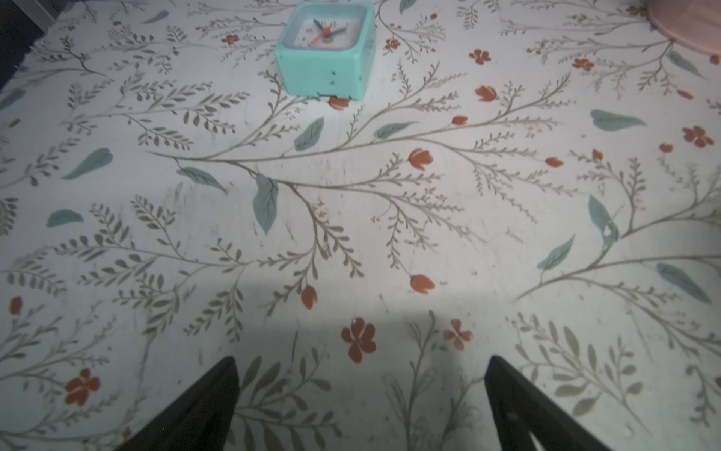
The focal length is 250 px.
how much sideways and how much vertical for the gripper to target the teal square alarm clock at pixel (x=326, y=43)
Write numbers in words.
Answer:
Left: two centimetres and up: eleven centimetres.
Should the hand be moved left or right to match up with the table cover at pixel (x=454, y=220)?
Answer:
Right.
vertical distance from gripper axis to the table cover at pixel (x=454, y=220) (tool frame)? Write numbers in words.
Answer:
Up: three centimetres.
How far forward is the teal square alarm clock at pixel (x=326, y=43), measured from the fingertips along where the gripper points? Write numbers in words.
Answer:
Fourteen centimetres.
